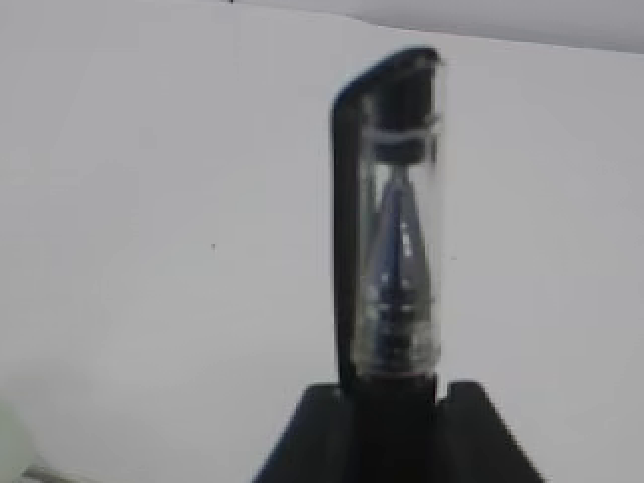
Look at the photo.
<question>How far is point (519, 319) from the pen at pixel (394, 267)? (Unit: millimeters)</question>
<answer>Roughly 328 mm.</answer>
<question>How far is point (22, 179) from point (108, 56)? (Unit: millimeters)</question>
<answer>Roughly 236 mm.</answer>
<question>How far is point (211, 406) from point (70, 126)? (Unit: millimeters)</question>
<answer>Roughly 330 mm.</answer>
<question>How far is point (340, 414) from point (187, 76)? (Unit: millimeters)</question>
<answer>Roughly 656 mm.</answer>
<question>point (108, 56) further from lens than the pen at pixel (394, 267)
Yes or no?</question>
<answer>Yes.</answer>
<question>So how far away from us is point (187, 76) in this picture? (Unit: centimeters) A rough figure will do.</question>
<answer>Roughly 74 cm.</answer>
